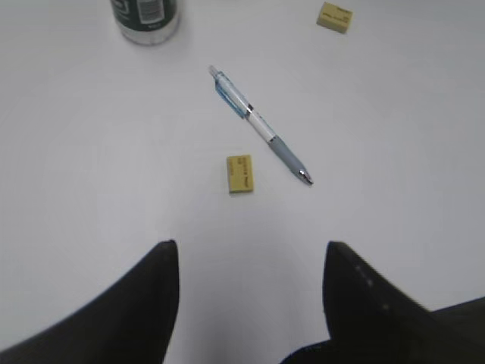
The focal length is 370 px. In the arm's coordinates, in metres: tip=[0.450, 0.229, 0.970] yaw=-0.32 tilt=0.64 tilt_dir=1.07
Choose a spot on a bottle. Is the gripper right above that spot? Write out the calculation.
Bottle: at (145, 17)
Where the gripper would land: (214, 266)
Error right in the image ≈ -0.067 m
Error up in the image ≈ 0.208 m
Image right, in the arm's axes = (cos(yaw), sin(yaw)) = (cos(-0.32), sin(-0.32)) = (0.949, -0.315)
Image up, in the arm's axes = (-sin(yaw), cos(yaw)) = (0.315, 0.949)
Move = error right * image right + error up * image up = -0.067 * (0.949, -0.315) + 0.208 * (0.315, 0.949) = (0.002, 0.218) m
Goal = tip + move = (0.450, 0.229) + (0.002, 0.218) = (0.452, 0.447) m
Distance to move = sqrt(0.002^2 + 0.218^2) = 0.218 m
Lined up (within 0.02 m)? 0.218 >= 0.02, so no
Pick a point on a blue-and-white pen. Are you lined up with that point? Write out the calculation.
Blue-and-white pen: at (259, 125)
Where the gripper would land: (214, 266)
Error right in the image ≈ 0.038 m
Error up in the image ≈ 0.126 m
Image right, in the arm's axes = (cos(yaw), sin(yaw)) = (cos(-0.32), sin(-0.32)) = (0.949, -0.315)
Image up, in the arm's axes = (-sin(yaw), cos(yaw)) = (0.315, 0.949)
Move = error right * image right + error up * image up = 0.038 * (0.949, -0.315) + 0.126 * (0.315, 0.949) = (0.076, 0.108) m
Goal = tip + move = (0.450, 0.229) + (0.076, 0.108) = (0.526, 0.337) m
Distance to move = sqrt(0.076^2 + 0.108^2) = 0.132 m
Lined up (within 0.02 m)? 0.132 >= 0.02, so no
